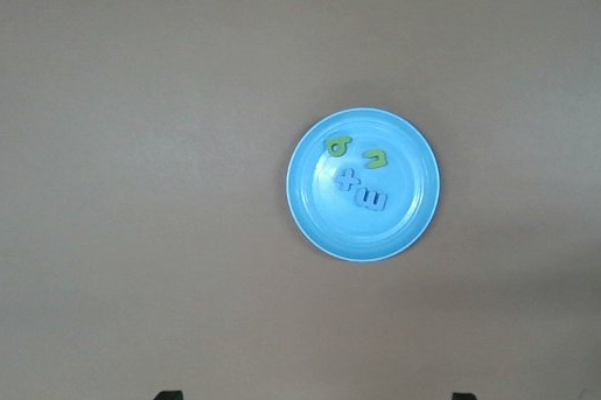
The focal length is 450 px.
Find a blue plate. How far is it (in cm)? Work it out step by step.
Location: (363, 179)
Endpoints: (287, 184), (439, 184)
Span in pixels = 439 - 287 = 152 px
Physical span: about 19.8 cm
Distance from the camera = focal length * physical span / span in pixels = 450 * 19.8 / 152 = 58.6 cm
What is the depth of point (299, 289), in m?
0.637
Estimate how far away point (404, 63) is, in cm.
58.8
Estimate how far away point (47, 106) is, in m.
0.604
